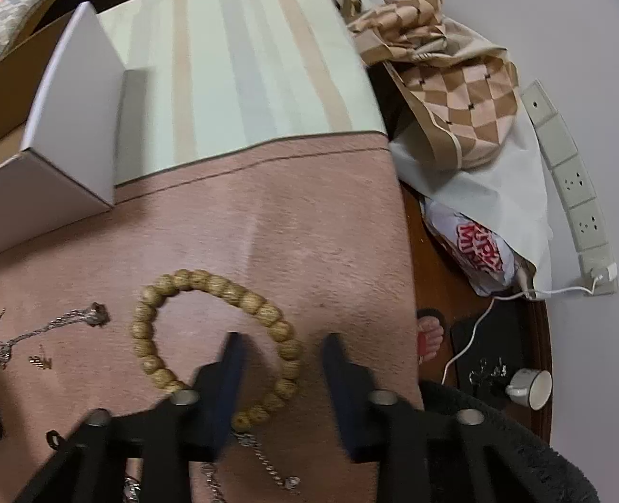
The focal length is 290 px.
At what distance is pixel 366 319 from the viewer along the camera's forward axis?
0.132 m

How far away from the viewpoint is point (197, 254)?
13.0cm

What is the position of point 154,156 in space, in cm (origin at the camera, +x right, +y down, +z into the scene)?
(-8.3, -5.3, 13.9)

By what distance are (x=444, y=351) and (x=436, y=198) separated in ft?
1.034

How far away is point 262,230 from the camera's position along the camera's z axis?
13.6cm

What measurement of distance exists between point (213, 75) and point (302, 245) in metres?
0.122

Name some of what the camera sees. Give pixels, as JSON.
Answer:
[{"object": "power strip", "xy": [571, 181]}, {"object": "wooden bead bracelet", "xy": [209, 284]}, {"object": "cup", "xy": [533, 386]}]

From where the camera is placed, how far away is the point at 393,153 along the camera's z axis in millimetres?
583

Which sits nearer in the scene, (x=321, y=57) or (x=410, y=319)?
(x=410, y=319)

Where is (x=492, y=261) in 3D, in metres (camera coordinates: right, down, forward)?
(0.316, 0.012, 0.436)

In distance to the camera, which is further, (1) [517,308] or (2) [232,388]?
(1) [517,308]

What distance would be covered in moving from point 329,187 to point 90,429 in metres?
0.139

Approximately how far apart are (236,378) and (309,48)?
0.194 meters

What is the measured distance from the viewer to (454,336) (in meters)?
0.556

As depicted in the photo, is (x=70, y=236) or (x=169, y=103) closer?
(x=70, y=236)

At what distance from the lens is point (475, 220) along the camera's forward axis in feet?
1.524

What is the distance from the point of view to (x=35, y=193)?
0.284ft

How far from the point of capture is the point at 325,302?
13.2 cm
